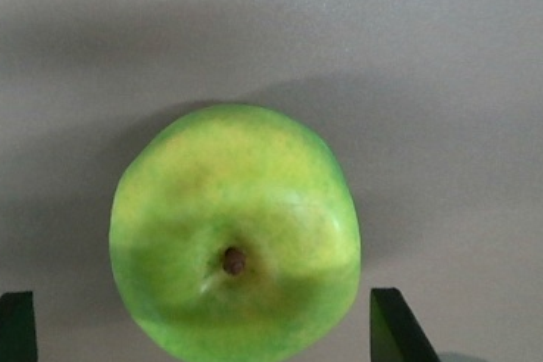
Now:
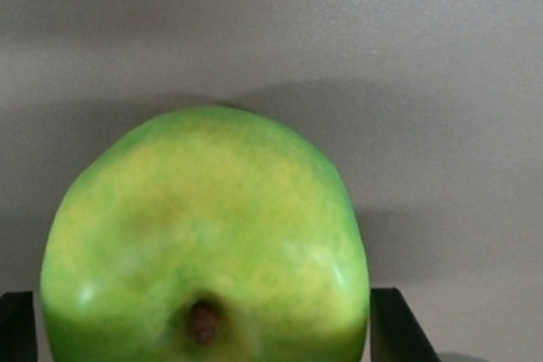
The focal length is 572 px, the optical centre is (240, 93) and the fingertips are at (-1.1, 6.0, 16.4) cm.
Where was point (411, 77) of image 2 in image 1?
[379, 66]
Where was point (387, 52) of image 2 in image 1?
[357, 48]
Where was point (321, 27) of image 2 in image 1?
[301, 34]
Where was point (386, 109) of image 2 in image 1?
[362, 94]
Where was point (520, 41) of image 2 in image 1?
[463, 27]
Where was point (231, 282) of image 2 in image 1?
[251, 224]
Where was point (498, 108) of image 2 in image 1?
[453, 83]
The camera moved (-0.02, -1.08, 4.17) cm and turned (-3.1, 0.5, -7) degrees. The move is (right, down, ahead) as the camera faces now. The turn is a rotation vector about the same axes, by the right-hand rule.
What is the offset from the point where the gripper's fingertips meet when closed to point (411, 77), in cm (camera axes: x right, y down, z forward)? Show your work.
Match in image 1: (379, 66)
Lens distortion: small
Corrected for the turn = (379, 66) rotated by (3.1, -0.5, 7) degrees = (378, 52)
Shift in x = 378 - 411 = -33 px
Pixels from centre = 378 - 240 = 138 px
Depth = (focal length * move right - pixels from centre * move ahead) / shift = (572 * (-0.02) - 138 * 4.17) / (-33) = (-11.44 - 575.46) / (-33) = -586.9 / (-33) = 17.8 cm
Right of the camera = (x - centre x) * depth / focal length = (411 - 240) * 17.8 / 572 = 5.3 cm
Down from the camera = (y - centre y) * depth / focal length = (77 - 93) * 17.8 / 572 = -0.5 cm
Offset = (right, down, depth) - fingertips = (5.3, -0.5, 17.8) - (-1.1, 6.0, 16.4) = (6.4, -6.5, 1.4) cm
Is that point where the fingertips would close? no
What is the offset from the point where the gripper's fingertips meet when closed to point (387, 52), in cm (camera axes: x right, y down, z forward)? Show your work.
Match in image 1: (357, 48)
Lens distortion: small
Corrected for the turn = (357, 48) rotated by (3.1, -0.5, 7) degrees = (359, 31)
Shift in x = 359 - 387 = -28 px
Pixels from centre = 359 - 240 = 119 px
Depth = (focal length * move right - pixels from centre * move ahead) / shift = (572 * (-0.02) - 119 * 4.17) / (-28) = (-11.44 - 496.23) / (-28) = -507.67 / (-28) = 18.1 cm
Right of the camera = (x - centre x) * depth / focal length = (387 - 240) * 18.1 / 572 = 4.7 cm
Down from the camera = (y - centre y) * depth / focal length = (52 - 93) * 18.1 / 572 = -1.3 cm
Offset = (right, down, depth) - fingertips = (4.7, -1.3, 18.1) - (-1.1, 6.0, 16.4) = (5.8, -7.3, 1.7) cm
Is that point where the fingertips would close? no
